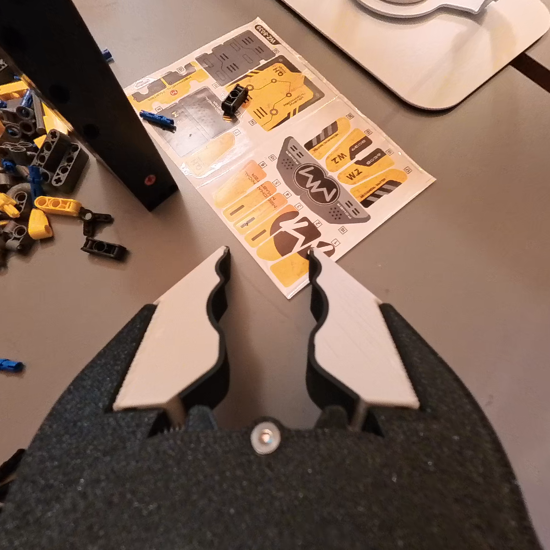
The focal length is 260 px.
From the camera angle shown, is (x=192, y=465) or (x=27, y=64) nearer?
(x=192, y=465)

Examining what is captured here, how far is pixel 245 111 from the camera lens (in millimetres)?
184

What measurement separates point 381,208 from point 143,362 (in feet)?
0.516

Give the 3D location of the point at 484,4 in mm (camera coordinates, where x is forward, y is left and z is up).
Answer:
(200, -163, 210)

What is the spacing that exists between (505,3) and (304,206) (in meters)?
0.255

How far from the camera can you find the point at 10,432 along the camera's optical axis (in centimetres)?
12.6

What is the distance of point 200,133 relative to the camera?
0.178m

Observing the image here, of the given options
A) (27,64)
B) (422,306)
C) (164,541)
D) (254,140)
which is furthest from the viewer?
(254,140)

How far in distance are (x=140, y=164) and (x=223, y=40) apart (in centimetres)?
14.8

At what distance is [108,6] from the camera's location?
0.678 ft

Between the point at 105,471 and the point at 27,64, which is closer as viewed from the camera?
the point at 105,471

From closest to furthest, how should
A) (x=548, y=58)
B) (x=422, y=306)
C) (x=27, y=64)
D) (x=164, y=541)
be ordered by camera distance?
(x=164, y=541) < (x=27, y=64) < (x=422, y=306) < (x=548, y=58)

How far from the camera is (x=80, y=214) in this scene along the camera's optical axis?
0.153 meters

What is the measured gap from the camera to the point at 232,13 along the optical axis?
20.9 cm

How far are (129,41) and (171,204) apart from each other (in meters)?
0.147

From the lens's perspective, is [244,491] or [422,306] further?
[422,306]

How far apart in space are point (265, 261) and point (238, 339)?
4.8cm

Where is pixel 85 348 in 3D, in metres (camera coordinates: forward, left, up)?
(0.138, 0.101, -0.040)

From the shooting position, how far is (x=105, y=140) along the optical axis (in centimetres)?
11.0

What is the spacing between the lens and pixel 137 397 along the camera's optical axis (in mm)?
63

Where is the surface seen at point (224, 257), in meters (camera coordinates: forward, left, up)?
(0.125, 0.024, 0.009)

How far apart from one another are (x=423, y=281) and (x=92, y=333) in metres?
0.191

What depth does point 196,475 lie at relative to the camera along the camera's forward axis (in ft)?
0.153
